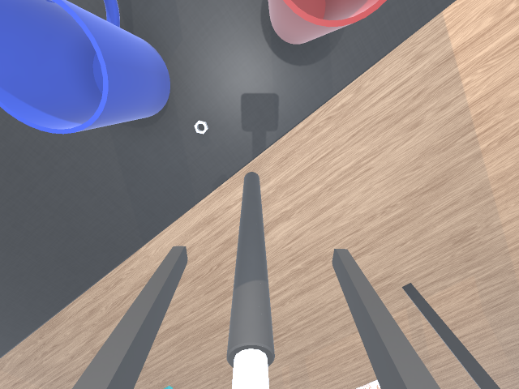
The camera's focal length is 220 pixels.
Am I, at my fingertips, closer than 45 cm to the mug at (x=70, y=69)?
Yes.
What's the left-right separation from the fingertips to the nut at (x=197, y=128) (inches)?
Left: 2.9 in.
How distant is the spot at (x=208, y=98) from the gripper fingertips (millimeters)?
Approximately 196 mm.
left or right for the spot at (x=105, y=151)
Left.
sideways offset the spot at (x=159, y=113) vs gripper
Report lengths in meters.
Left: 0.115 m.
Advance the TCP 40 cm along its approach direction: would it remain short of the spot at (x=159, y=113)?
No.
